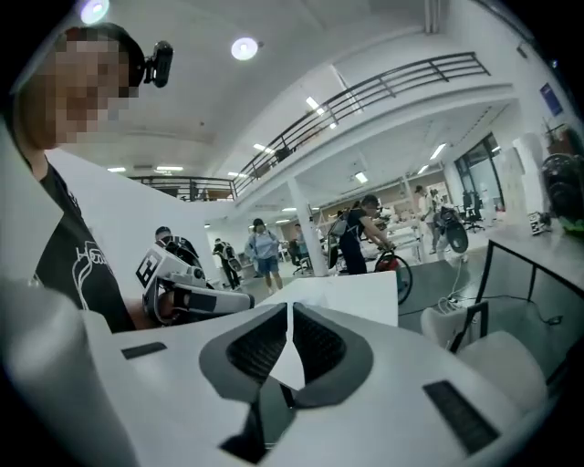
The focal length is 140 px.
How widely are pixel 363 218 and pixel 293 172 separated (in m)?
2.048

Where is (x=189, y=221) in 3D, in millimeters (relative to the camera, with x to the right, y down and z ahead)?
(-1714, -268, 2011)

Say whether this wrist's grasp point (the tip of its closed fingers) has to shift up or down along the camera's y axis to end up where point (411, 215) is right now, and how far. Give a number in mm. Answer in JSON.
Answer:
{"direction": "up", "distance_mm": 431}

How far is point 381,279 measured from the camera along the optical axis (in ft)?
2.010

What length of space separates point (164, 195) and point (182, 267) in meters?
2.496

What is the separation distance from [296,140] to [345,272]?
11.134 ft

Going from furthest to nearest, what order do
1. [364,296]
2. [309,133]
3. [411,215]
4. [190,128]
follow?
[190,128]
[309,133]
[411,215]
[364,296]

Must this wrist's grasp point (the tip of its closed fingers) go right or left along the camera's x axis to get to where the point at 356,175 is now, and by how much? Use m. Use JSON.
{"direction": "right", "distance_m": 1.864}

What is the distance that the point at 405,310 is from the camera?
1093 millimetres

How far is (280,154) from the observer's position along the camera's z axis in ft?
10.771

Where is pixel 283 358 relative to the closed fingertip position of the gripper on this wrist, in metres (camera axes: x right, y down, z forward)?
(-0.016, 0.297, 0.217)

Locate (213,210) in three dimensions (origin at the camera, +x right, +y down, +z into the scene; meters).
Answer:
(-2.426, -0.845, 3.971)

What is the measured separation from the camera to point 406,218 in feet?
6.605

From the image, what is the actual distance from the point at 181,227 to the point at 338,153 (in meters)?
3.063

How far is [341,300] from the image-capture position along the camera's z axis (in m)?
0.560

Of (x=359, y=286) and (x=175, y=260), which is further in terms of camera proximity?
(x=359, y=286)

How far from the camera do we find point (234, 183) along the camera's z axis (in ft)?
14.938

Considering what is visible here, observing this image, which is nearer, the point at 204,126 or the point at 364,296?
the point at 364,296

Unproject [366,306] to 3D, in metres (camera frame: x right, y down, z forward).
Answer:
(0.285, 0.265, 0.453)

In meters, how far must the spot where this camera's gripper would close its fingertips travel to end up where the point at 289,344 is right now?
0.400

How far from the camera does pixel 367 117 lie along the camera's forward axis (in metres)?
1.737

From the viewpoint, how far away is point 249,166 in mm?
4386

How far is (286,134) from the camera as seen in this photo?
3234mm

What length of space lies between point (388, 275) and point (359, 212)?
1.042 m

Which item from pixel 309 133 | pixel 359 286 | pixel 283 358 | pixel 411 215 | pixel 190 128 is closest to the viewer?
pixel 283 358

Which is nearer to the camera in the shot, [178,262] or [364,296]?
[178,262]

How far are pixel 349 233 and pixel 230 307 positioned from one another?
5.229 ft
